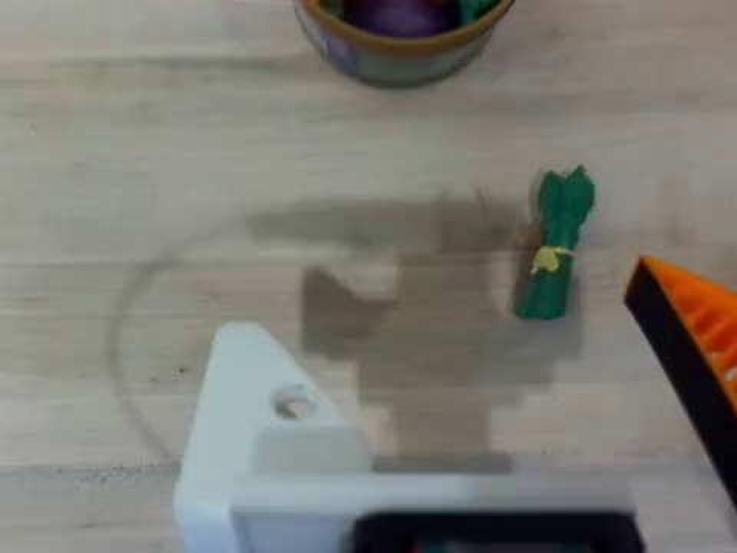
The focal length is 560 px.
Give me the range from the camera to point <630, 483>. Approximately 373 millimeters.
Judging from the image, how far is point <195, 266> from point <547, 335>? About 247 millimeters apart.
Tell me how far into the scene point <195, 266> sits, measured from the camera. Its depth is about 386 millimeters.
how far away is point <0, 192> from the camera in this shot Close to 401 millimeters.
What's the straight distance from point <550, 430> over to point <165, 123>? Straight line: 346 millimeters.
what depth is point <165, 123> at Roughly 406 millimeters from the viewpoint.
